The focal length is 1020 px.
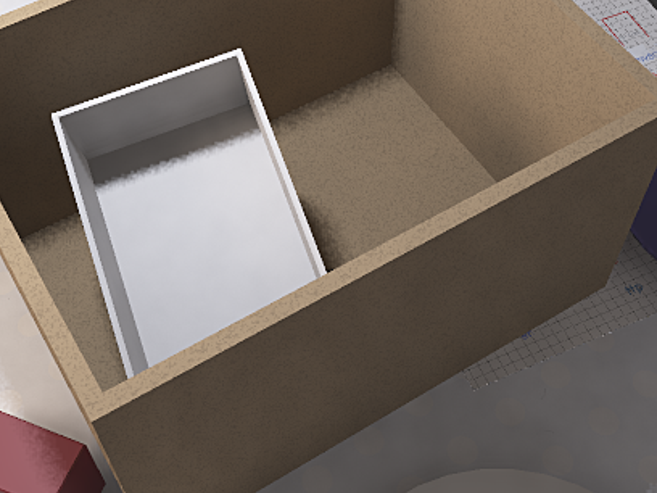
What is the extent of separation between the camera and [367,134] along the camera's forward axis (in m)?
0.90

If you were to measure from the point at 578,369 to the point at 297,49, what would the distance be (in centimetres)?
34.6

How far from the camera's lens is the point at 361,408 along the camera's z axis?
0.71 m

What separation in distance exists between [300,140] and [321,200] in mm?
67

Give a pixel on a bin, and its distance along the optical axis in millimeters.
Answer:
(185,207), 729 millimeters

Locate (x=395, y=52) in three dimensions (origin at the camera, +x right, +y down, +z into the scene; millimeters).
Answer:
(61, -177, 921)

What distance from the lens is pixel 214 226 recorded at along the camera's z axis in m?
0.72

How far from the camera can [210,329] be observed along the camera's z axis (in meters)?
0.70

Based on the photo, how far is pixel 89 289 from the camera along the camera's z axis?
809 millimetres

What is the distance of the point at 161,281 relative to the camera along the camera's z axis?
71.1 cm

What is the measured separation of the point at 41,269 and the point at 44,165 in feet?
0.29

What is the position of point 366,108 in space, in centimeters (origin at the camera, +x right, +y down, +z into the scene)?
(3.4, -12.4, 91.2)

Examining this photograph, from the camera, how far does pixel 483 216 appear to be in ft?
1.94

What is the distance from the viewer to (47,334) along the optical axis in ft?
1.78
